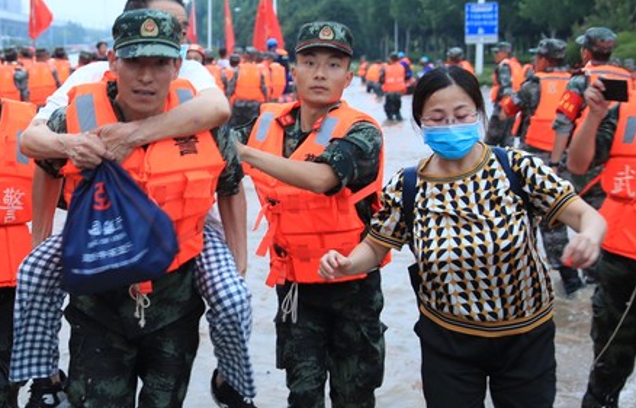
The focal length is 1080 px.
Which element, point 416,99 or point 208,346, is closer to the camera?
point 416,99

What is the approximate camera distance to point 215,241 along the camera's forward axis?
4.05m

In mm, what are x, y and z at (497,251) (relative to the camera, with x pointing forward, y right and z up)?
(3804, 609, -166)

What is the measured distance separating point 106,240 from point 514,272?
1403 mm

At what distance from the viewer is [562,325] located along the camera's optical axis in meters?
8.24

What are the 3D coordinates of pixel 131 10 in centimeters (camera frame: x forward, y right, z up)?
(390, -67, 70)

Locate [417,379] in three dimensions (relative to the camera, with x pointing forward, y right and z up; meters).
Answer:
(6.90, 0.62, -1.11)

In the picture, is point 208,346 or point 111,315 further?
point 208,346

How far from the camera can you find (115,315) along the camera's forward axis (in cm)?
379

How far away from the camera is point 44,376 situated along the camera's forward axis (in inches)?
154

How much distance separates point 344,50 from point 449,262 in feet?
3.79

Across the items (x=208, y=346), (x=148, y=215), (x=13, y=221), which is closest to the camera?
(x=148, y=215)

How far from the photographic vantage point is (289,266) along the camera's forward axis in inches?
174

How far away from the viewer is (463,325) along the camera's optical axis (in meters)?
3.86

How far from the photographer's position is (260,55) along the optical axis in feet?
73.2

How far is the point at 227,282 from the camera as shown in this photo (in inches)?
154

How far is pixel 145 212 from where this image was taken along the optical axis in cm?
359

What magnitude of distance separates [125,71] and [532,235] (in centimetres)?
155

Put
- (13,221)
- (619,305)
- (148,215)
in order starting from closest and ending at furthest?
(148,215), (13,221), (619,305)

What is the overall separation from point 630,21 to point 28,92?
118 ft

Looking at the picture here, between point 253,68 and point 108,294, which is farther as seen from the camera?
point 253,68

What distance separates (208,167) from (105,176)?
0.37 metres

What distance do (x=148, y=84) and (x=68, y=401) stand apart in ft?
3.99
